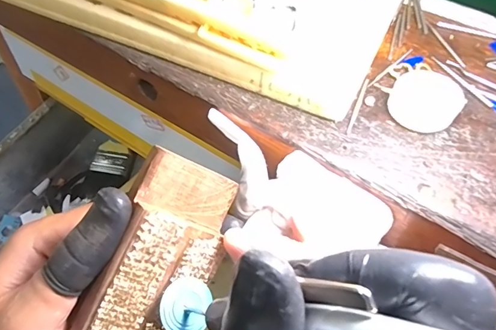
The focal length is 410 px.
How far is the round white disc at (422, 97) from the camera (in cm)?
21.5
